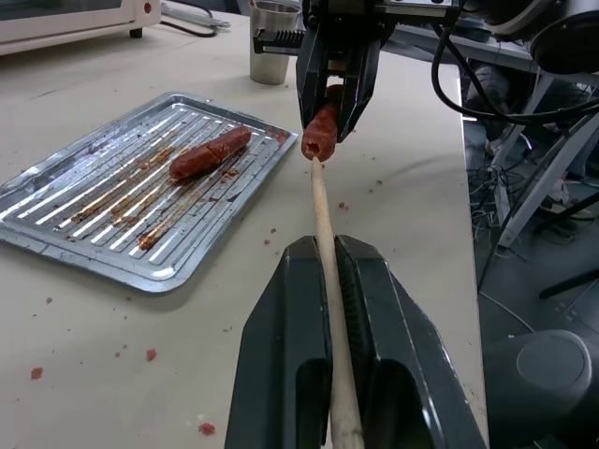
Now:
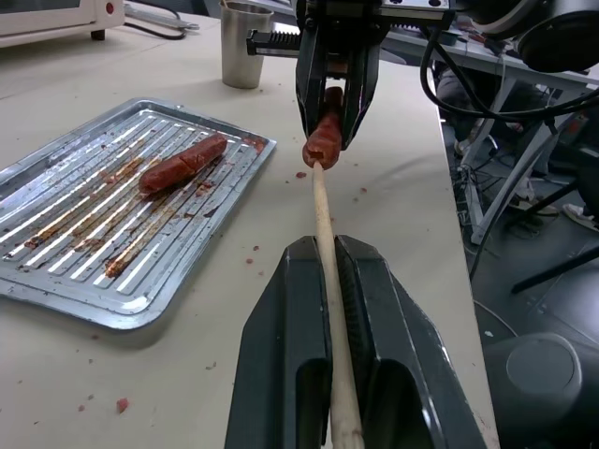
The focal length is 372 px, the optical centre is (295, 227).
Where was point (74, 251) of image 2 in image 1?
[112, 226]
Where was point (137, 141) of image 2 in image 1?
[169, 132]
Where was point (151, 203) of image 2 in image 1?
[180, 187]
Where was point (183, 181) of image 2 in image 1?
[210, 169]
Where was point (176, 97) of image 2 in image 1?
[206, 92]
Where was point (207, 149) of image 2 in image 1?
[232, 139]
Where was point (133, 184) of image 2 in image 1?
[164, 170]
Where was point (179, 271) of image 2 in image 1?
[202, 247]
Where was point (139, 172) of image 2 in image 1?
[170, 160]
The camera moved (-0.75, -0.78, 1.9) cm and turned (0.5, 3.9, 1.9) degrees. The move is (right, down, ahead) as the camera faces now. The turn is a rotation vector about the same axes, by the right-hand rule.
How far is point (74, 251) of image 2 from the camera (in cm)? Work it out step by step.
In image 1: (112, 226)
Lens distortion: small
Without the rotation = (112, 226) rotated by (-0.5, -3.9, -1.9) degrees = (80, 236)
Shift in y = 236 - 251 = -15 px
Pixels from centre = 236 - 227 = 9 px
Depth = (focal length * move down - pixels from centre * move ahead) / shift = (372 * (-0.78) - 9 * 1.9) / (-15) = (-290.16 - 17.1) / (-15) = -307.26 / (-15) = 20.5 cm
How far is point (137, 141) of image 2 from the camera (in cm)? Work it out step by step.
In image 1: (169, 132)
Lens distortion: small
Without the rotation = (169, 132) rotated by (-0.5, -3.9, -1.9) degrees = (137, 138)
Shift in y = 138 - 141 = -3 px, too small to triangulate
Depth by eye ~ 30.8 cm
